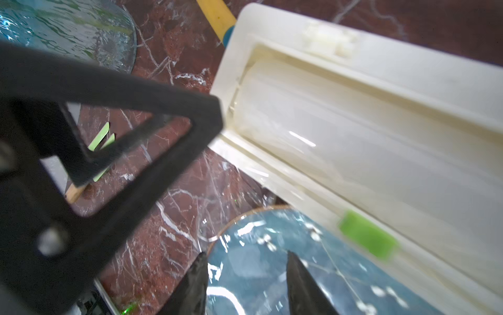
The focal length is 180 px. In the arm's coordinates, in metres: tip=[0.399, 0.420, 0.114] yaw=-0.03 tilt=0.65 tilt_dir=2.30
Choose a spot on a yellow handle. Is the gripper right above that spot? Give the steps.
Yellow handle: pixel (219, 15)
Where the gripper would land: (284, 219)
Offset right in the picture: about -0.068 m
Offset up in the picture: about 0.186 m
Picture right, in the arm's axes = (cos(yaw), sin(yaw)) = (cos(-0.03), sin(-0.03)) = (1.000, -0.030)
Picture up, in the arm's axes = (-sin(yaw), cos(yaw)) = (0.030, 1.000)
Move = offset right * picture right + offset up * picture up = -0.068 * (1.000, -0.030) + 0.186 * (0.030, 1.000) = (-0.062, 0.188) m
Target = tip + move = (0.399, 0.420) + (-0.062, 0.188) = (0.337, 0.608) m
Distance to move = sqrt((-0.062)^2 + 0.188^2) = 0.198 m
Lined up (within 0.02 m)? 0.198 >= 0.02, so no
